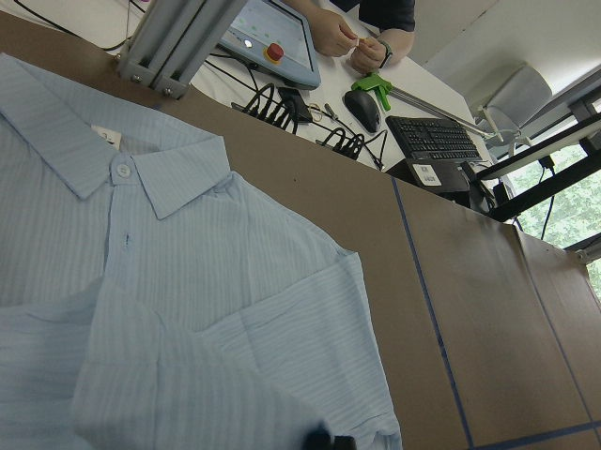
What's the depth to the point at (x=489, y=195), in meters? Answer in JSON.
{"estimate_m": 1.083}
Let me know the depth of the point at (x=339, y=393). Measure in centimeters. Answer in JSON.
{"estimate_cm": 41.5}
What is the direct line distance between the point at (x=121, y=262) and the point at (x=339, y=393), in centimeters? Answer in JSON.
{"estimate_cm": 23.2}
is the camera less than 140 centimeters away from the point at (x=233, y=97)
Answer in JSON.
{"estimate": true}
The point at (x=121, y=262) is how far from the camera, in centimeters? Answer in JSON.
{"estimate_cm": 33.8}
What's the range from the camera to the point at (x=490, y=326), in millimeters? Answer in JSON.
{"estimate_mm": 677}
